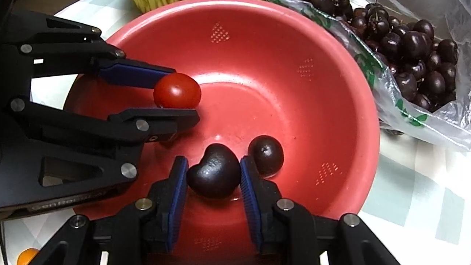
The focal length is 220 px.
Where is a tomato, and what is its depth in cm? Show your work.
Pixel: (176, 90)
Edge pixels: (153, 89), (200, 91)
Span in the image = √((200 − 153)² + (91 − 89)²) = 47 px
Actual span ≈ 3.1 cm
Depth = focal length × actual span ÷ span in the image = 220 × 3.1 ÷ 47 = 14.5 cm
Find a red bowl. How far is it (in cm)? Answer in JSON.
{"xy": [270, 72], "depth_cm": 17.8}
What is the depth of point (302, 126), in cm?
15.4
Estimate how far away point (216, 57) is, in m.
0.19
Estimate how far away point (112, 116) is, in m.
0.10
